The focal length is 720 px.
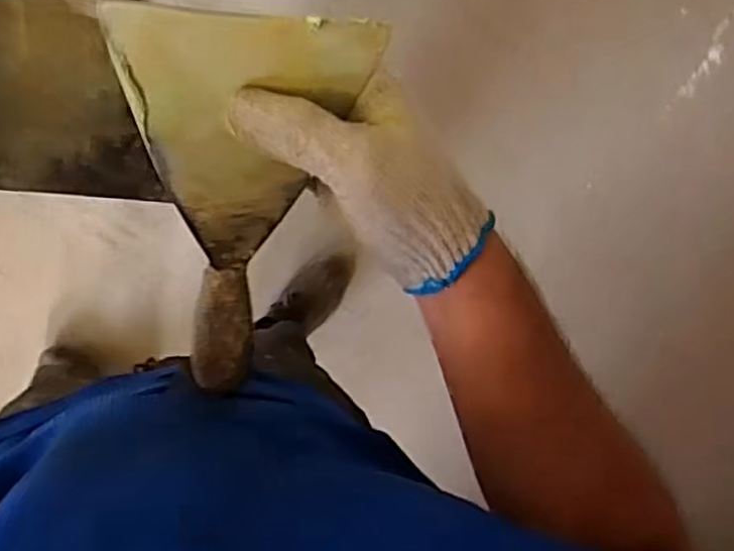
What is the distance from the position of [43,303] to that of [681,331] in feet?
4.04

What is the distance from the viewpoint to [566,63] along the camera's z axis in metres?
1.42

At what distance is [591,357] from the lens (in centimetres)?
153.9

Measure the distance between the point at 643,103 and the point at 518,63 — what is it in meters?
0.25

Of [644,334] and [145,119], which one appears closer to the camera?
[145,119]

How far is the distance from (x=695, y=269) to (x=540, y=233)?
0.958 feet

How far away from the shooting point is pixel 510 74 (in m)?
1.43

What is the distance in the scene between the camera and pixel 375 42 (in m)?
0.30

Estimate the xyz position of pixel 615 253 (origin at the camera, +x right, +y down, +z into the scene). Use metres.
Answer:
(0.492, -0.043, 1.446)

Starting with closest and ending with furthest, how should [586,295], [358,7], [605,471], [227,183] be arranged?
[227,183]
[605,471]
[358,7]
[586,295]

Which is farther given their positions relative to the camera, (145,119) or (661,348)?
(661,348)

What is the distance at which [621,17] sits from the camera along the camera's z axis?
1388 mm

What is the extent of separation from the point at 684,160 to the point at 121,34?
131.1 centimetres

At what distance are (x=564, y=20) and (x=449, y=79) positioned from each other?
0.24 metres

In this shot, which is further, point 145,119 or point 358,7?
point 358,7

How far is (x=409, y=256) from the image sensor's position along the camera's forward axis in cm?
32.0

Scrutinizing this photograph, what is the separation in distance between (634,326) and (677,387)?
155 mm

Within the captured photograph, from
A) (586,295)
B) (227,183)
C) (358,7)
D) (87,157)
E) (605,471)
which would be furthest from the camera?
(586,295)

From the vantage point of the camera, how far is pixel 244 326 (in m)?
0.37

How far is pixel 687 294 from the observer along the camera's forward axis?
140.3 cm

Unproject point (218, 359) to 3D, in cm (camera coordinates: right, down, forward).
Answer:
(-7.9, 4.5, 37.9)

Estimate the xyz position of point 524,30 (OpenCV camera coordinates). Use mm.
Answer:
(306, -475, 1412)

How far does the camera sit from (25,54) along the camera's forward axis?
0.26 meters
